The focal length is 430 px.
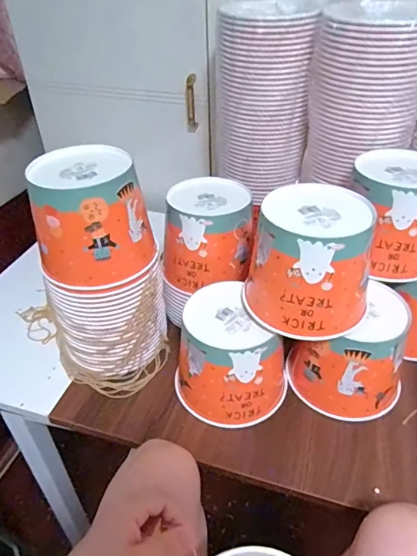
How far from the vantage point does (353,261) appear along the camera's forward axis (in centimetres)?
47.6

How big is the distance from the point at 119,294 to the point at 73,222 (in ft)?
0.39

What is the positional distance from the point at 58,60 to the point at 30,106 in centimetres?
14.2

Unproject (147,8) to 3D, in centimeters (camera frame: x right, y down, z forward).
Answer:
(-17.2, -75.8, 121.0)

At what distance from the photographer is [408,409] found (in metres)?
0.60

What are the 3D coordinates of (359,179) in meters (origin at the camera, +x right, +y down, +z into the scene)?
(0.206, -0.134, 0.585)

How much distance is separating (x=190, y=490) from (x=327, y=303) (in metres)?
0.26

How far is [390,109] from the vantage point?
63.6cm

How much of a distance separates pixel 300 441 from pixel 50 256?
1.319ft

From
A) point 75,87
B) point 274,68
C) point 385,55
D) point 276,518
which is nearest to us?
point 276,518

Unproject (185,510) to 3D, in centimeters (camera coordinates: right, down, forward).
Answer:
(-2.5, 25.7, 47.4)

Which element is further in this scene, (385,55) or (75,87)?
(75,87)

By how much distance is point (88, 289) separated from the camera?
56.2cm

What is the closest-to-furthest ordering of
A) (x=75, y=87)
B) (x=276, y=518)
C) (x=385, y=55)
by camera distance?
(x=276, y=518) → (x=385, y=55) → (x=75, y=87)

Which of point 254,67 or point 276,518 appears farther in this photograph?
point 254,67

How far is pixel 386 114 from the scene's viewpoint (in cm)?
64.3

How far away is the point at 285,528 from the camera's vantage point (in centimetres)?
50.4

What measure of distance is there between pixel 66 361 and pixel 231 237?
0.32m

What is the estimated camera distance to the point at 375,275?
0.61 m

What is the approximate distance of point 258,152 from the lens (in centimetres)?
75.7

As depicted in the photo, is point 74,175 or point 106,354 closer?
point 74,175

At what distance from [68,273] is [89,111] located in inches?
33.77

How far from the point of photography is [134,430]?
0.58 metres
